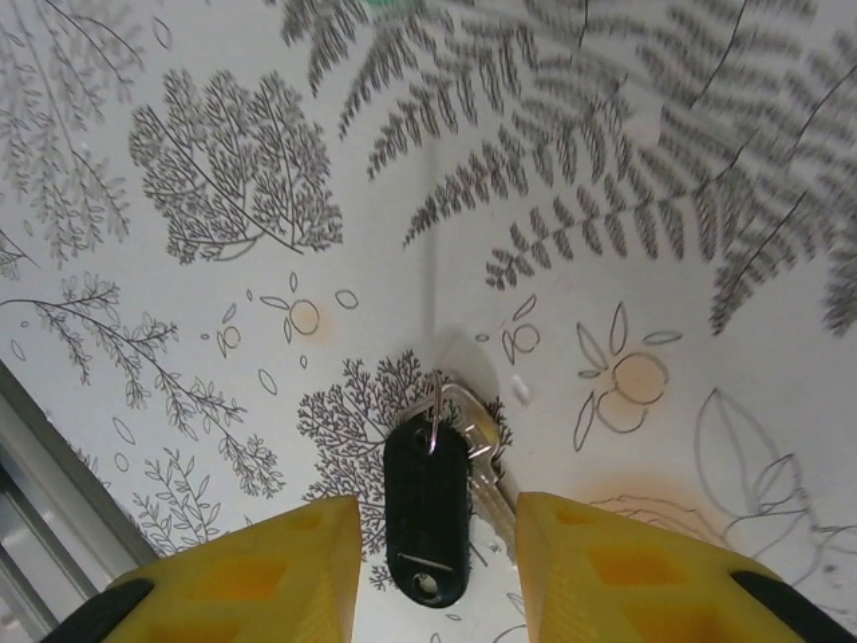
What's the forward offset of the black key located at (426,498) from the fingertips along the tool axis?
Approximately 1.0 in.
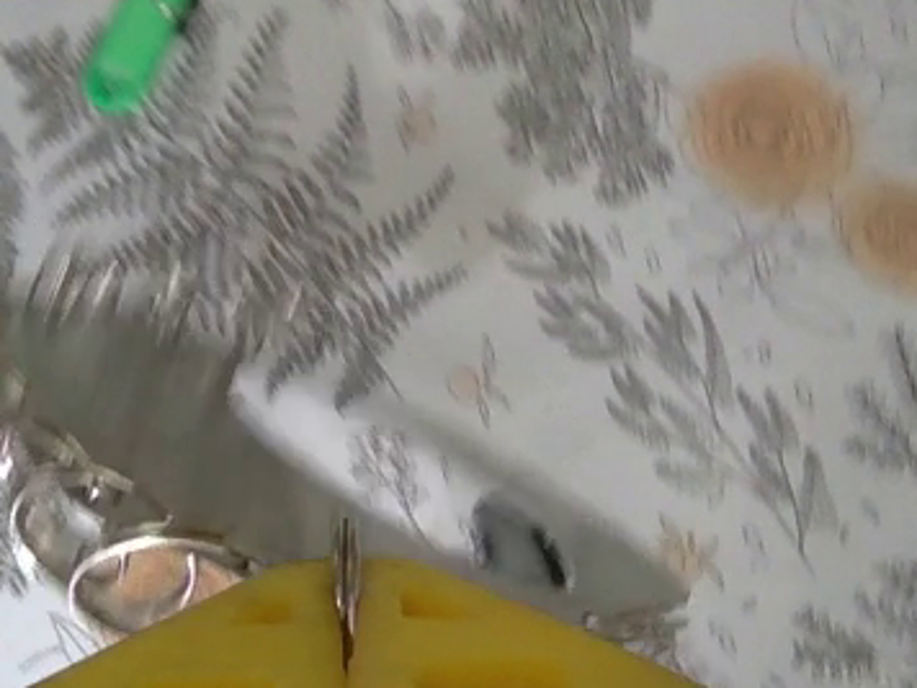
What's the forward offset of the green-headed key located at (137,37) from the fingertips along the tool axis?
Approximately 8.9 in.
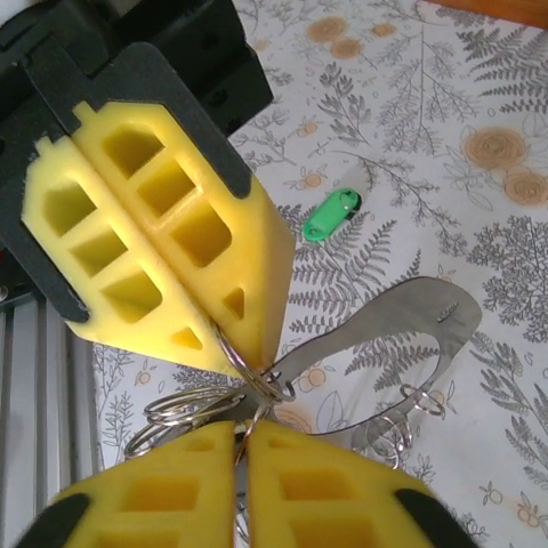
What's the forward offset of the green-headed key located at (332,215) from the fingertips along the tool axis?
Approximately 9.3 in.
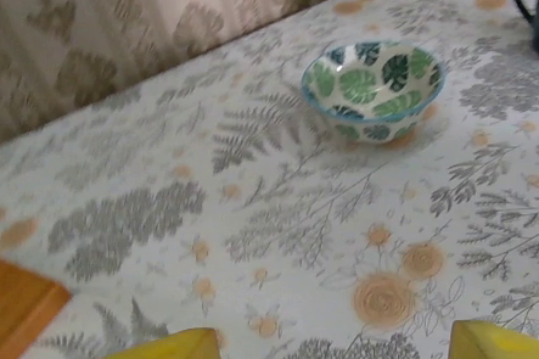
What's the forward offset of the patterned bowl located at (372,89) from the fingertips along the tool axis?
Approximately 15.0 in.
